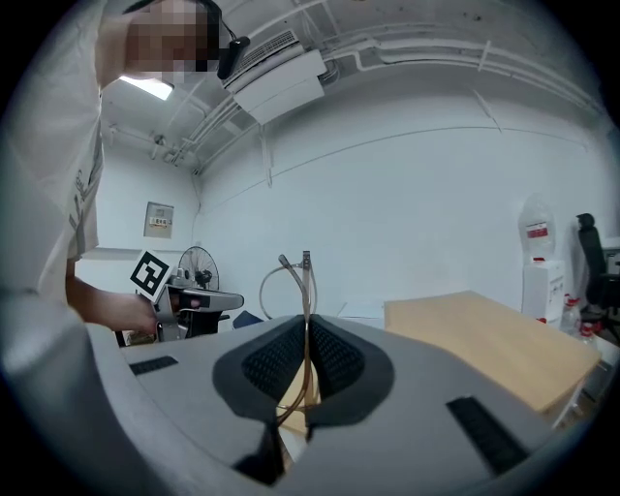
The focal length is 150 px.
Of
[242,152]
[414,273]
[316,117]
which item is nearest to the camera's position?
[414,273]

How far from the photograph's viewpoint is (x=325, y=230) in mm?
1300

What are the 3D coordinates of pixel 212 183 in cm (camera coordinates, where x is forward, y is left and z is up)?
(224.8, 177.1, 110.7)

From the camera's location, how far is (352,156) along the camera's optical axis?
1.233 metres

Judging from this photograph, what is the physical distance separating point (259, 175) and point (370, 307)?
6.101 feet

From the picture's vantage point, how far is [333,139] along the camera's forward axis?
1.323 m

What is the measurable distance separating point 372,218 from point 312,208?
55.9 centimetres

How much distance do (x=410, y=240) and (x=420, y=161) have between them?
70.2 cm

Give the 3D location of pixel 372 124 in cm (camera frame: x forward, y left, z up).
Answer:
(115.5, -62.4, 120.7)

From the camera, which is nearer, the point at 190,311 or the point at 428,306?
the point at 190,311

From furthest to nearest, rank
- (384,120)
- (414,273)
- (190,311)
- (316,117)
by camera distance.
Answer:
1. (316,117)
2. (384,120)
3. (414,273)
4. (190,311)

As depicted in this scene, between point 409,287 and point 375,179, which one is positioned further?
point 375,179

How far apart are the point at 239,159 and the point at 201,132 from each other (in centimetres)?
74.5

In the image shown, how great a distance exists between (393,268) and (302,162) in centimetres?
137.5

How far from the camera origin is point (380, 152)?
1.122 m

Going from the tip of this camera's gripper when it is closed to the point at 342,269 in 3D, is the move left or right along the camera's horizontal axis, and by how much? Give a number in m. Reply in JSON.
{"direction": "right", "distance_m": 0.280}

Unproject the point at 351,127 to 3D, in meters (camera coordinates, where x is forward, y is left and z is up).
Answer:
(1.250, -0.425, 1.220)

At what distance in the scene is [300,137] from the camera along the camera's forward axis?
59.34 inches

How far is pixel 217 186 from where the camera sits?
7.041 ft

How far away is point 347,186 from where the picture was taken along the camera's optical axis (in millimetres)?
1239

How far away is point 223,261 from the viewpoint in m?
1.915

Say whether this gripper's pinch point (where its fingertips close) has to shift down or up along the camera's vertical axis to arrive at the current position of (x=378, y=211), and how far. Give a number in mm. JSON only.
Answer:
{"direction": "up", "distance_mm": 322}

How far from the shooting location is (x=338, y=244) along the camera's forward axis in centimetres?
124.1

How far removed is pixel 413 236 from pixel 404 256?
16.5 centimetres

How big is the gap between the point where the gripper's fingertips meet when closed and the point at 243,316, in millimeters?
1013

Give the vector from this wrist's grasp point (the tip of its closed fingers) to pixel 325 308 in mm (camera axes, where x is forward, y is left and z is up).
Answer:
(1140, -148, -524)
